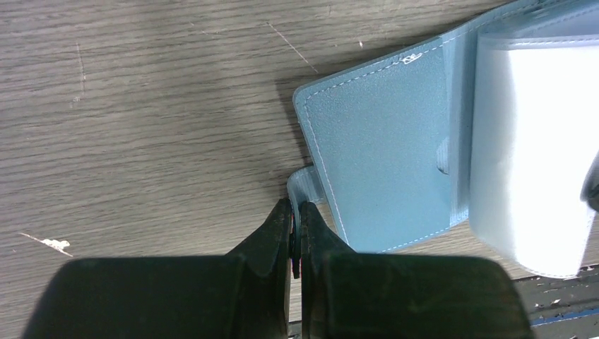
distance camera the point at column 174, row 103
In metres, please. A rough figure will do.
0.12 metres, roughly.
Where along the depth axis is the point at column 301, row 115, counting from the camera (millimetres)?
Maybe 123 millimetres.
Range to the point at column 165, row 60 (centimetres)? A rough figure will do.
The camera is 11 centimetres from the point at column 165, row 60.
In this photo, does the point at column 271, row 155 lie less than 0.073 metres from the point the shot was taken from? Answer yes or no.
no
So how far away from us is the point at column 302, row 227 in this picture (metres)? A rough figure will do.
That's 0.11 metres.
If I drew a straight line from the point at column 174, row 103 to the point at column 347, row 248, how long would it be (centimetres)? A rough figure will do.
It's about 8 centimetres.
